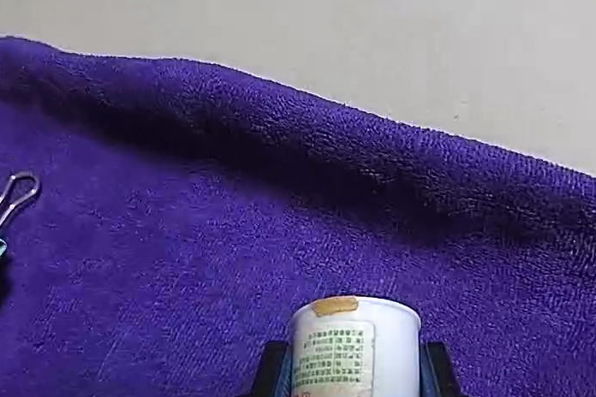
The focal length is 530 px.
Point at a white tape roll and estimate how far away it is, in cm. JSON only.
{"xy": [355, 350], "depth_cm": 10.2}
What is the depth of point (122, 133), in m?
0.159
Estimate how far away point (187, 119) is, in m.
0.143
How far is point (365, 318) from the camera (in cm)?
10.5
